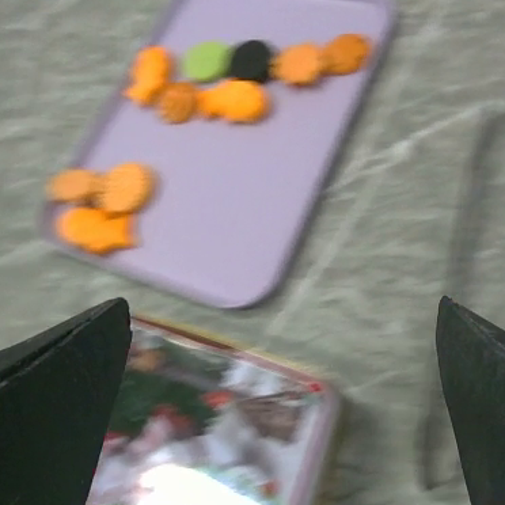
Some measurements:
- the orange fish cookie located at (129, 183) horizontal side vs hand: Left.
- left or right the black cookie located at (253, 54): Left.
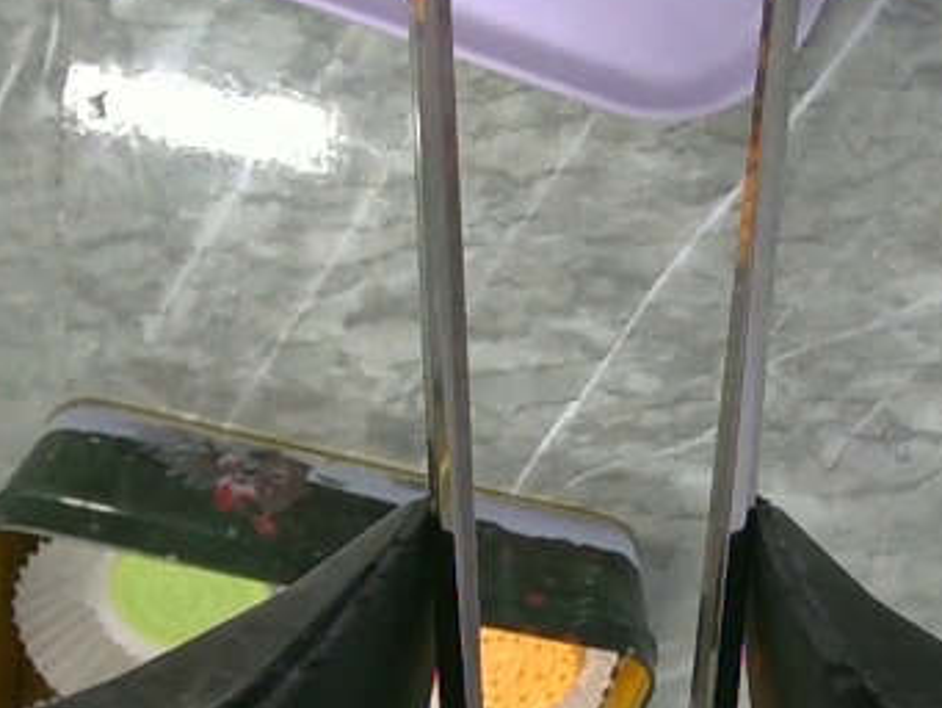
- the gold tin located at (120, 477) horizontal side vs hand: Left.
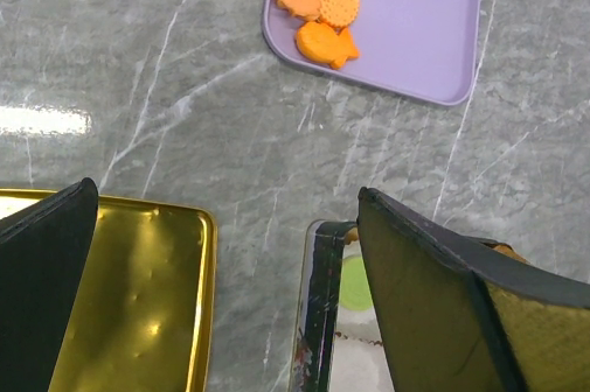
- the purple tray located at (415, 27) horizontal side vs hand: Right.
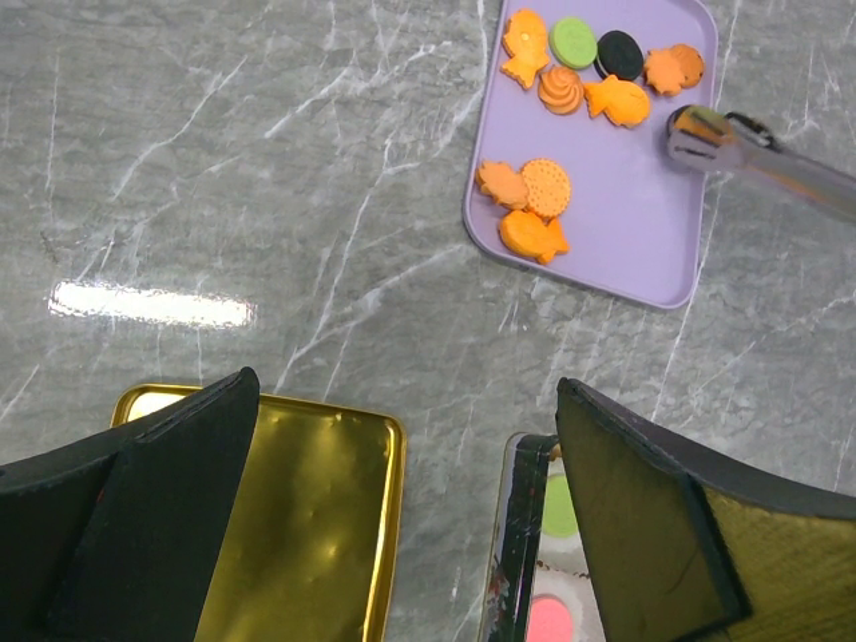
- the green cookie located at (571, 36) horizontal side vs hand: Right.
